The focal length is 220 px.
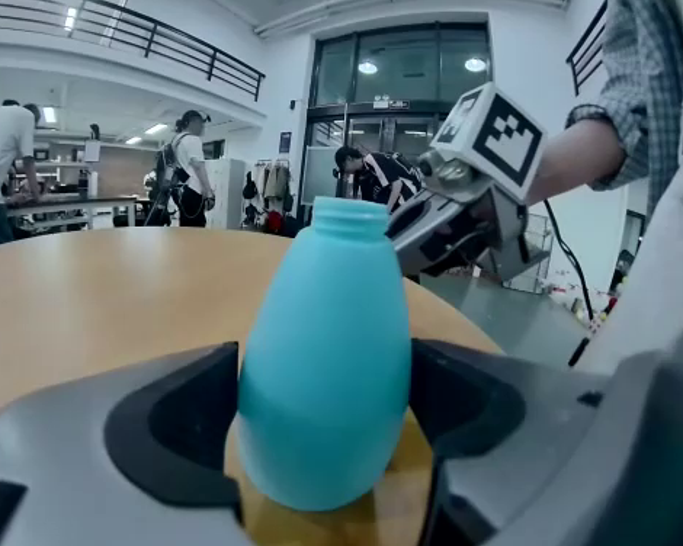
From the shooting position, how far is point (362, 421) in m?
0.079

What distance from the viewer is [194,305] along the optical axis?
0.232 metres

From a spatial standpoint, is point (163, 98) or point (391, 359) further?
point (163, 98)

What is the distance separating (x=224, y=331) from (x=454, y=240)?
0.229 m

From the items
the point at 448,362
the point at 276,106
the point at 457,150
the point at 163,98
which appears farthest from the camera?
the point at 276,106

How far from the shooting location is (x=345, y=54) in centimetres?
296.8

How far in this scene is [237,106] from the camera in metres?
3.299

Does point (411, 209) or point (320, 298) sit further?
point (411, 209)

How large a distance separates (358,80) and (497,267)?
4.495 metres

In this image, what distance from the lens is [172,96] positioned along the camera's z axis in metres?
2.217

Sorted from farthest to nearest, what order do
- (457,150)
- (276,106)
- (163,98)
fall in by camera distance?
(276,106)
(163,98)
(457,150)

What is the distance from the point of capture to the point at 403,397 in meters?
0.091

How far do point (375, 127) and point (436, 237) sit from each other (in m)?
3.996

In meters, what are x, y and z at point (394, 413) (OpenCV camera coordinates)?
(0.023, 0.060, 0.088)

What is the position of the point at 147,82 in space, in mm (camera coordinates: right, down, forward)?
(-2873, -2766, 1756)

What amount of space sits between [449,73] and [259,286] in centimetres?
430.5

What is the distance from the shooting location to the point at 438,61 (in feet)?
8.190

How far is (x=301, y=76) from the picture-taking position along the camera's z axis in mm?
3145

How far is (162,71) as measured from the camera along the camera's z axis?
1.829 metres

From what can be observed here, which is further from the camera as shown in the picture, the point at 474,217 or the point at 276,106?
the point at 276,106

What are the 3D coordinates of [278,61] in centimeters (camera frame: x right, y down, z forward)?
(-124.0, -438.8, 318.7)

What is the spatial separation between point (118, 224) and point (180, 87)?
2.713m

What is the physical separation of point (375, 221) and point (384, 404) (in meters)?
0.073
